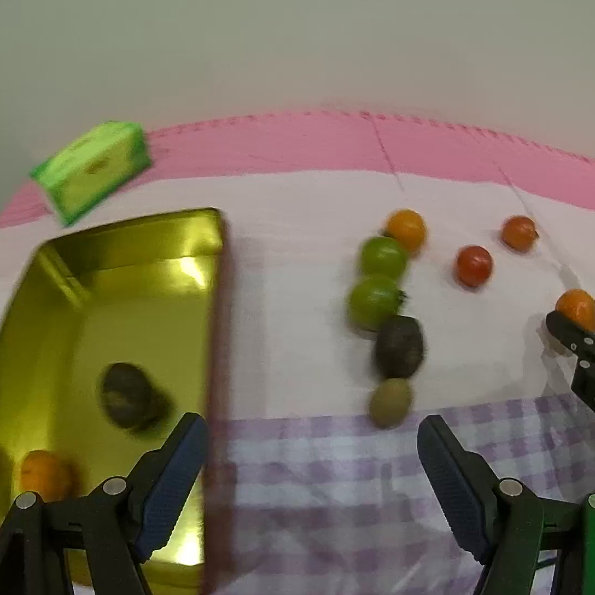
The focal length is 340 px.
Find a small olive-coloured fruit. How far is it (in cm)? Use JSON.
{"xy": [390, 403], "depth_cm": 17.0}
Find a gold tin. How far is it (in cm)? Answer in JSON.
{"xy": [36, 307], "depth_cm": 20.3}
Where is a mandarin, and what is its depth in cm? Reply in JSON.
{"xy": [45, 474], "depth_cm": 13.7}
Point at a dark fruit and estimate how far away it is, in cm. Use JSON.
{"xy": [127, 395], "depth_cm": 16.8}
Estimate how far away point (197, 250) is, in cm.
24.5
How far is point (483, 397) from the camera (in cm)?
19.1
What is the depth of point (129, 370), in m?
0.17
